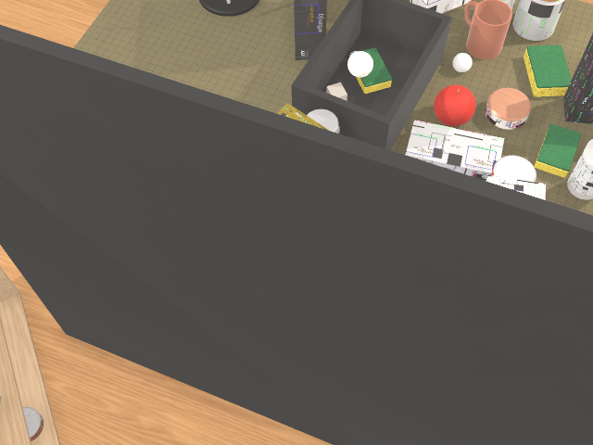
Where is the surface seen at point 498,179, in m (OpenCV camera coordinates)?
(0.332, -0.071, 1.232)

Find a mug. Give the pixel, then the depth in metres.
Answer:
(484, 33), 1.523 metres

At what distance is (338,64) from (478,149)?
356 millimetres

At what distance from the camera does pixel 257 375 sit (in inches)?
65.31

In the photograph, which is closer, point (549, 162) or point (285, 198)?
point (285, 198)

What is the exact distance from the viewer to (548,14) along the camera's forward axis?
5.034 ft

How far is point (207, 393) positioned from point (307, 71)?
0.955 m

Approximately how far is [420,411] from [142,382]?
85.4cm

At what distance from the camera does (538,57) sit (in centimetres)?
153.8

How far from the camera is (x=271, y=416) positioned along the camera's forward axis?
1908 millimetres

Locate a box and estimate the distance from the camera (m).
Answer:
(455, 148), 1.418 m

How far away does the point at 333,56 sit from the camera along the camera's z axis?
4.956 ft

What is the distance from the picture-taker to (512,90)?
1.493 meters

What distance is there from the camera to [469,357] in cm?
114.2

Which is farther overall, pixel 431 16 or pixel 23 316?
pixel 23 316

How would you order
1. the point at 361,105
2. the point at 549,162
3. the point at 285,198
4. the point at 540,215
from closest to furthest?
1. the point at 540,215
2. the point at 285,198
3. the point at 549,162
4. the point at 361,105

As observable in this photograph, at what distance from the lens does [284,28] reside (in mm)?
1635

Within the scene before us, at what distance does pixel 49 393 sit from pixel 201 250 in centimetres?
99.5

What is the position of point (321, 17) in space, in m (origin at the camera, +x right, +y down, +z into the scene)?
(0.050, -0.407, 1.482)
